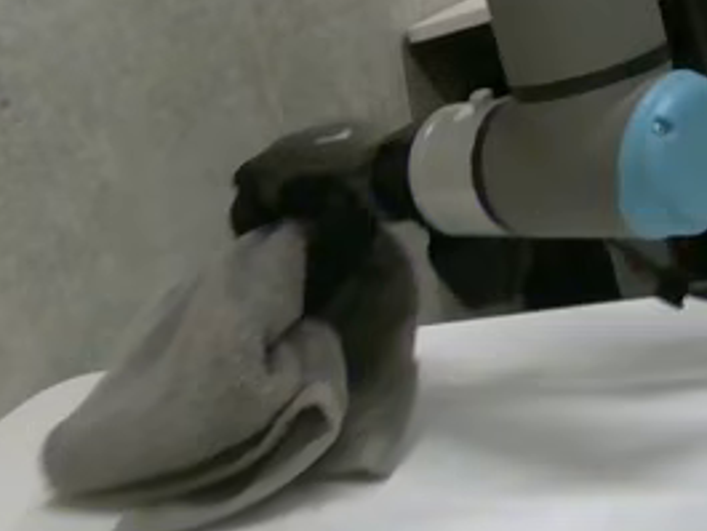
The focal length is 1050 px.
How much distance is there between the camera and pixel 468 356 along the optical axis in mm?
675

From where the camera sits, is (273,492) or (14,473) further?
(14,473)

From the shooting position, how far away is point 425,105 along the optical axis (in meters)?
1.764

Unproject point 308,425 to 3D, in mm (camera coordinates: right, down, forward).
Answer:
(-25, 85, 557)

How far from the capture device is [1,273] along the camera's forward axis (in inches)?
34.87

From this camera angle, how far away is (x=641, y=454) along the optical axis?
503 mm

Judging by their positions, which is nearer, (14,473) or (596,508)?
(596,508)

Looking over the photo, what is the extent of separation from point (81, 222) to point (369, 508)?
1.814ft

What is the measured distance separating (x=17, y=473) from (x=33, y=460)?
0.054 ft

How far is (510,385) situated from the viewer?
61.8 centimetres

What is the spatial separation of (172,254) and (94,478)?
508mm

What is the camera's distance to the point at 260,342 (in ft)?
1.787

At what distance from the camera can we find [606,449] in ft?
1.697

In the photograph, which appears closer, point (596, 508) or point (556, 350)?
point (596, 508)

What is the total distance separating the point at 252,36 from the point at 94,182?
0.379 meters

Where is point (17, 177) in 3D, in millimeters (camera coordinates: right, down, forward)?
(-301, -79, 920)

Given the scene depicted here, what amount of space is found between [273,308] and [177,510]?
5.27 inches

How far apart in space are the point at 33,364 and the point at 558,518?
1.881ft

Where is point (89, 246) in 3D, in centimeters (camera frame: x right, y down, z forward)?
(-25.4, -1.8, 99.0)

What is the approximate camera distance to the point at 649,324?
2.104 ft

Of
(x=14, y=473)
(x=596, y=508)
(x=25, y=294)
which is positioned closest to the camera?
(x=596, y=508)

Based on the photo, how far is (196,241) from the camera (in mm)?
1143

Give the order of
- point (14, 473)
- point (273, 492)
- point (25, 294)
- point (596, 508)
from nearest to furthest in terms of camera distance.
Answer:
point (596, 508) < point (273, 492) < point (14, 473) < point (25, 294)
